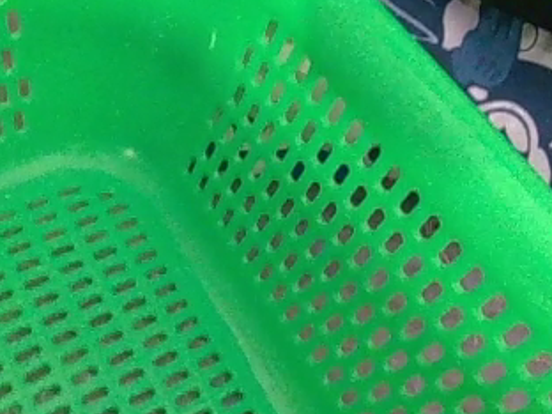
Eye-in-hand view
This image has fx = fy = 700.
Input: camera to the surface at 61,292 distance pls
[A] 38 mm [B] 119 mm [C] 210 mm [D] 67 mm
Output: C
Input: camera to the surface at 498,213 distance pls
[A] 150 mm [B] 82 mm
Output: A
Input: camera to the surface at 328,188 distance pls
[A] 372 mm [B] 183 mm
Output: B
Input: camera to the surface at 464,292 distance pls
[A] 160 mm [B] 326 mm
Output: A
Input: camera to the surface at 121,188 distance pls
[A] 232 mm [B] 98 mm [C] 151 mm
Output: A
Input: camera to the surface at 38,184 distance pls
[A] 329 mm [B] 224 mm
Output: B
